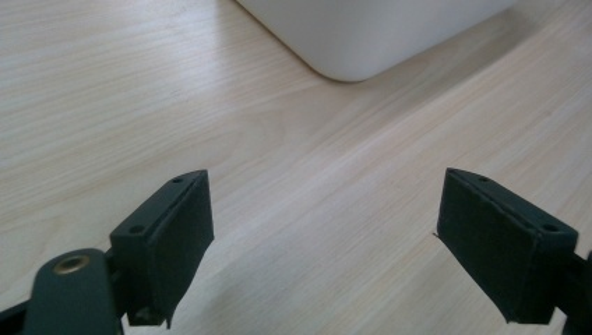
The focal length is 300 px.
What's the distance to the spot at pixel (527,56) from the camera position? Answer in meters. 0.260 meters
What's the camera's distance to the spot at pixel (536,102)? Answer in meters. 0.227 meters
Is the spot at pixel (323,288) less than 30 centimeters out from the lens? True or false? True
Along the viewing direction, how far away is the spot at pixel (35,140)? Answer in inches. 6.3 inches
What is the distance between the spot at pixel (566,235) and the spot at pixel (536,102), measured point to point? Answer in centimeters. 21.8 centimeters
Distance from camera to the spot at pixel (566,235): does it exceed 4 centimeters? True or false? True
